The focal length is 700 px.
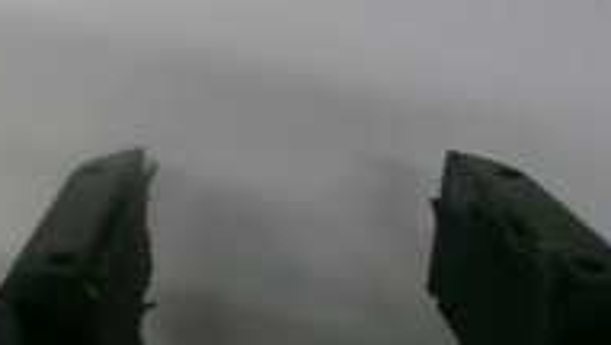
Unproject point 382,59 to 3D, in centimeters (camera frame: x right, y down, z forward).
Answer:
(1.5, -2.3, 14.2)

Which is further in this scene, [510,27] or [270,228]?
[510,27]

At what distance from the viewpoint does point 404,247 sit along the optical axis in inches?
4.97

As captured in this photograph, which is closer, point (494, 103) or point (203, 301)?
point (203, 301)

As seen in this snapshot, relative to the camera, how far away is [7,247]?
118 millimetres

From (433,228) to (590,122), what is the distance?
3.9 cm

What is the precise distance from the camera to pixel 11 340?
0.210ft

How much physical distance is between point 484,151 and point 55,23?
0.089 meters

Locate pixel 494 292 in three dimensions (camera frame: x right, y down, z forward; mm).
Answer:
(22, 14, 86)

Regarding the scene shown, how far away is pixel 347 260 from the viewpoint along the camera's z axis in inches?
4.88

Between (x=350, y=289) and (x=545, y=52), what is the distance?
6.5 cm

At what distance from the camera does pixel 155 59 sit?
0.137 metres

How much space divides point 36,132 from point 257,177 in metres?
0.043

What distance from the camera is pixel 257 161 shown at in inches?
5.13

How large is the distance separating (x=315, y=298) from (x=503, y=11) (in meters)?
0.074

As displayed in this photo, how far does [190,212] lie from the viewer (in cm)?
12.5

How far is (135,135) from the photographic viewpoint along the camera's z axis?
130mm

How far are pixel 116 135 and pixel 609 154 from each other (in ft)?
0.305

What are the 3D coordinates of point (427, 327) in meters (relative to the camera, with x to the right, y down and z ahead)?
(0.020, 0.026, 0.121)

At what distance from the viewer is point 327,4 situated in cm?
14.6
